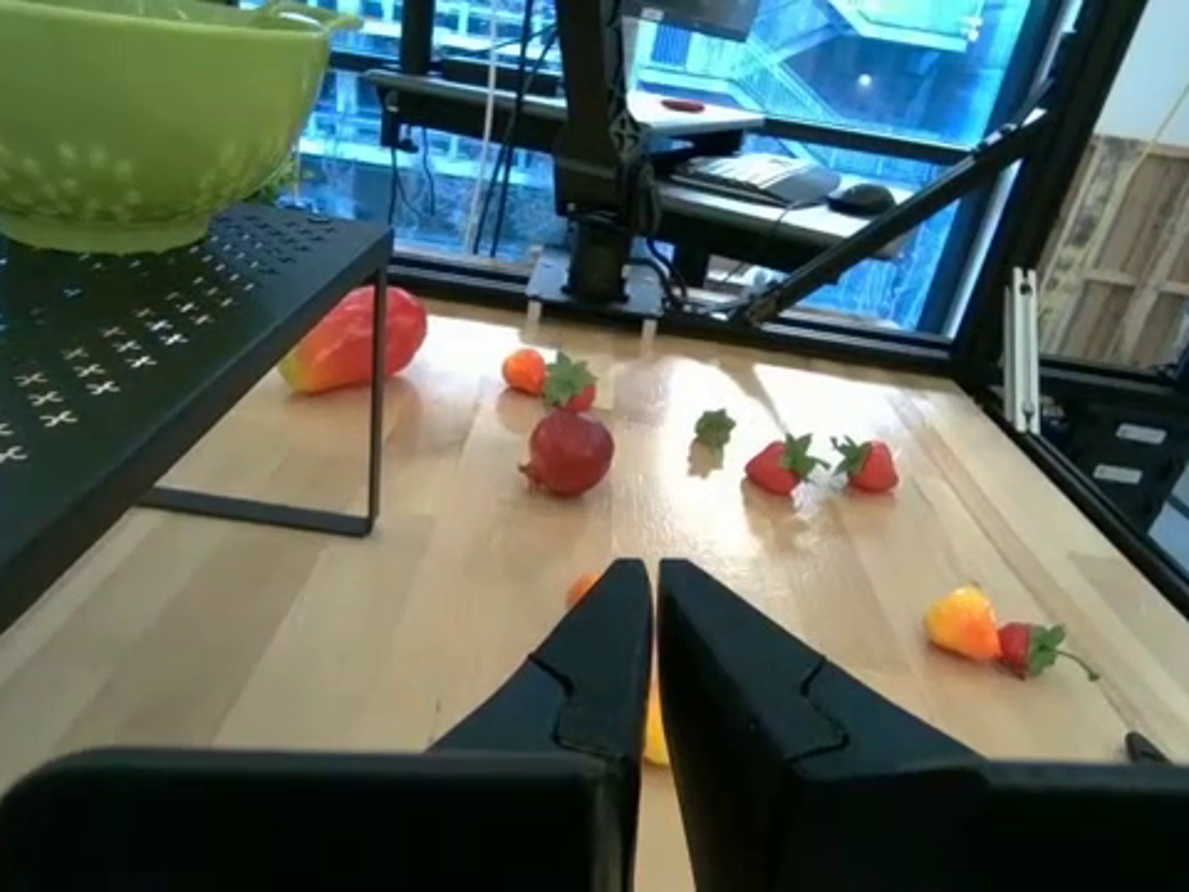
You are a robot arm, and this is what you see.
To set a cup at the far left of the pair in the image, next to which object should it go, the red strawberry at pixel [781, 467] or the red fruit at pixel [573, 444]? The red fruit
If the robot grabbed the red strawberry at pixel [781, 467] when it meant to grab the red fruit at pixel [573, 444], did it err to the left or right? Right
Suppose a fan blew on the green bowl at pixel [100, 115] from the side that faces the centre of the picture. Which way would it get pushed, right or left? Left
